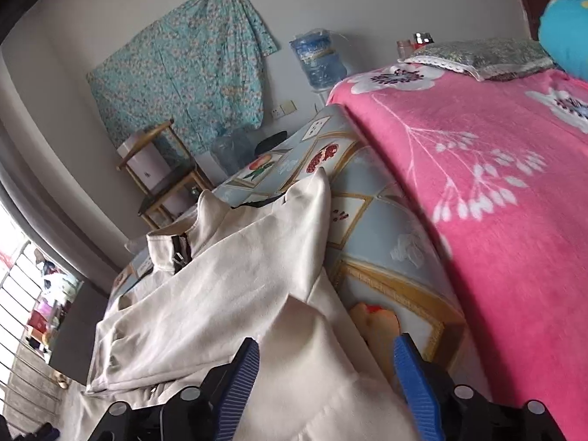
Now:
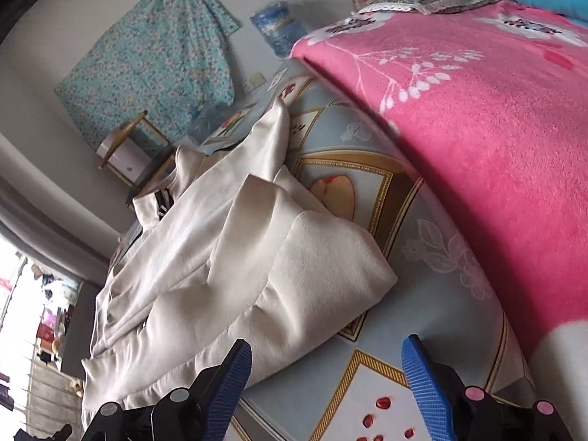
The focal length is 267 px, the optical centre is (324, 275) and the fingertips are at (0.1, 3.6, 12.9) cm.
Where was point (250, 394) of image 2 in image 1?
out of view
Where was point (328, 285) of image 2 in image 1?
out of view
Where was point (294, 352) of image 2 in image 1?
out of view
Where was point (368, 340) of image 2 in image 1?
out of view
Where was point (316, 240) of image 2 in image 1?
[365, 420]
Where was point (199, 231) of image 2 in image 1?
[222, 318]
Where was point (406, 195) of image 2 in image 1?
[453, 353]
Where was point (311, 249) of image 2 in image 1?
[359, 428]
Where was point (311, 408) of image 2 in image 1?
out of view
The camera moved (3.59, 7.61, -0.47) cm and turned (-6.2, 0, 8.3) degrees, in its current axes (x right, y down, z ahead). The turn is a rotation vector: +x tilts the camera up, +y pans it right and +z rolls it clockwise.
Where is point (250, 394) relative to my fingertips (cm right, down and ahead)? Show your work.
Match in image 1: out of view, so can't triangulate
Depth ≈ 16.7 cm
Right of the camera ≈ -5.1 cm
Down from the camera ≈ 8.2 cm
From the fingertips = (right, down, depth) - fingertips = (-5.1, 8.2, 16.7) - (0.1, 3.6, 12.9) = (-5.2, 4.6, 3.8) cm
Between the fingers? no
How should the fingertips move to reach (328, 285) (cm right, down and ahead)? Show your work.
Match in image 1: out of view, so can't triangulate
Depth ≈ 13.8 cm
Right of the camera = (x - centre x) * depth / focal length = (328 - 324) * 13.8 / 267 = 0.2 cm
Down from the camera = (y - centre y) * depth / focal length = (285 - 275) * 13.8 / 267 = 0.5 cm
From the fingertips = (right, down, depth) - fingertips = (0.2, 0.5, 13.8) - (0.1, 3.6, 12.9) = (0.1, -3.1, 0.9) cm
Between the fingers? no
